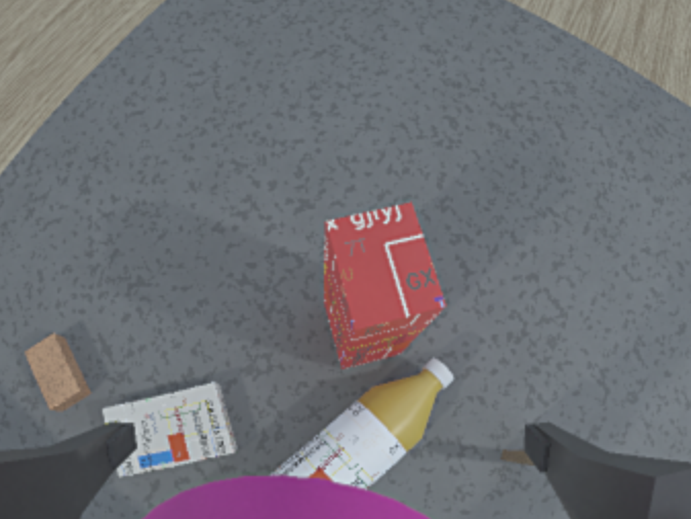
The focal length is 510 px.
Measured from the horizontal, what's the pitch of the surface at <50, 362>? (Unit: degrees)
1

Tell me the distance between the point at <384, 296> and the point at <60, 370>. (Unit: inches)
14.5

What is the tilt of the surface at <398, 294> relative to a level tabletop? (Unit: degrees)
0

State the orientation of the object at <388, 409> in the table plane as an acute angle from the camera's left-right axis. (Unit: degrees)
42

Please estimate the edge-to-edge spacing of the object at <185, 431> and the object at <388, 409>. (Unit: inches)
1.5

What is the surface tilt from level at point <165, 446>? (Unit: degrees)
0

